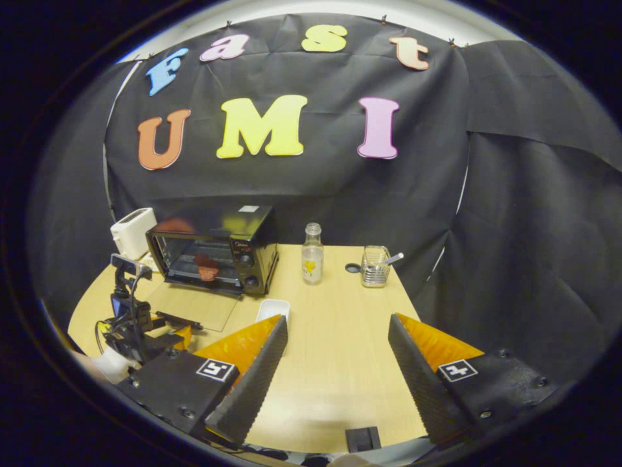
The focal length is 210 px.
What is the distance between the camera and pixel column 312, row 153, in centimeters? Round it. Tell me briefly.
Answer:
Approximately 75 centimeters.
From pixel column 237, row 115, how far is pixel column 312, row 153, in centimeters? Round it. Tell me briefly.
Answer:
Best guess: 38 centimeters.
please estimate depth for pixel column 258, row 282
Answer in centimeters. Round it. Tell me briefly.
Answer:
Around 48 centimeters.
